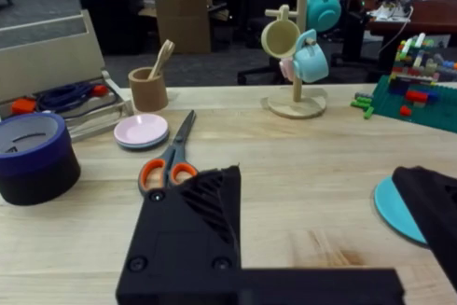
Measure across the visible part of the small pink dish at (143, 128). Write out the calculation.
Physical size ≈ 7.9 cm
Edges: (115, 129), (167, 129)
Size in pixels = 167 - 115 = 52 px
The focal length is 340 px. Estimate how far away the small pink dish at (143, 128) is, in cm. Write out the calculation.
Distance from the camera = focal length * physical size / size in pixels = 340 * 7.9 / 52 = 51.7 cm
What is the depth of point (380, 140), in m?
0.510
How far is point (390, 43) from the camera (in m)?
1.468
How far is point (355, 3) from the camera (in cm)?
175.0
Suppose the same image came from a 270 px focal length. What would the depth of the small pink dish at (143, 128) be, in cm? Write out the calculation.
Distance from the camera = focal length * physical size / size in pixels = 270 * 7.9 / 52 = 41.0 cm
